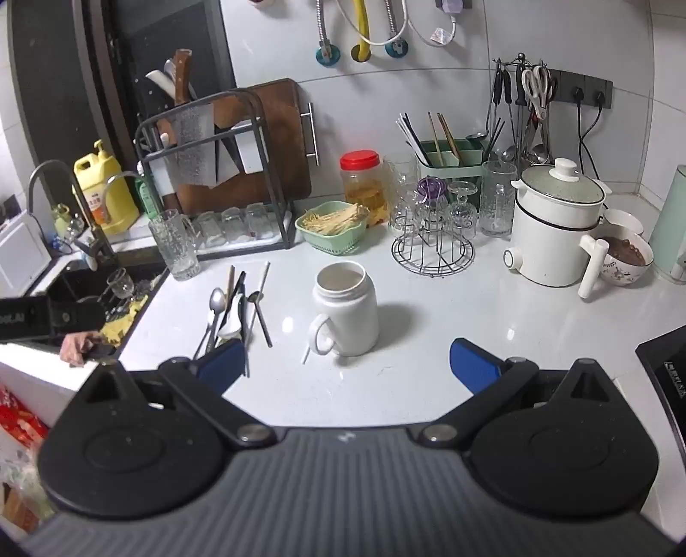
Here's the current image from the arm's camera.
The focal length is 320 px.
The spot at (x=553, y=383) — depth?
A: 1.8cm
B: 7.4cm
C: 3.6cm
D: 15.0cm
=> B
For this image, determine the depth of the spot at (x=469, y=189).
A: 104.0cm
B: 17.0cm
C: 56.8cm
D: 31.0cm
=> C
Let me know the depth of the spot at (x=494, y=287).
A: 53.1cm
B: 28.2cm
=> A
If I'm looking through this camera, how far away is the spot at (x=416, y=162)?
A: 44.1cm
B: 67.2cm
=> B
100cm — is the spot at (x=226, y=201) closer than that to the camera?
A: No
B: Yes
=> B
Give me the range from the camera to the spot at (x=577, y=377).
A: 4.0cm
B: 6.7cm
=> B
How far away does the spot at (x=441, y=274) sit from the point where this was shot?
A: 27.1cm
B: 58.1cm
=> B
